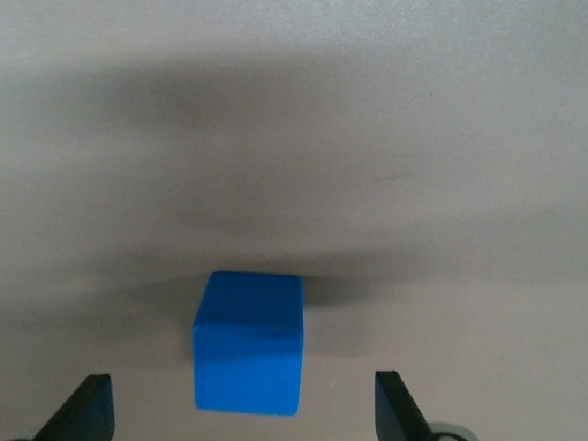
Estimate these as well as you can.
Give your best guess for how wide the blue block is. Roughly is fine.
0.05 m.
